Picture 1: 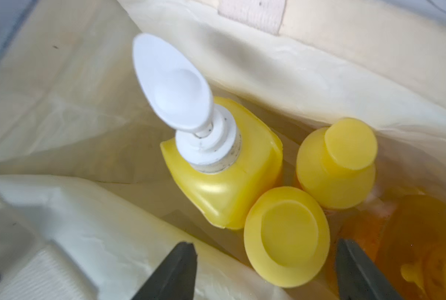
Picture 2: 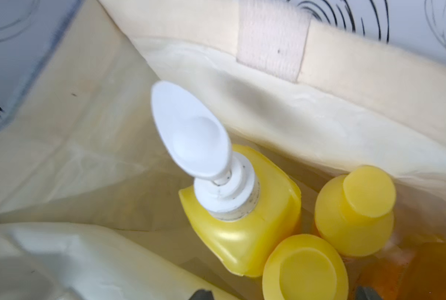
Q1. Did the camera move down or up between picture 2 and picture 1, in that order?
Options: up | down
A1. down

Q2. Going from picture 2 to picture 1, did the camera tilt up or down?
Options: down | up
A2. down

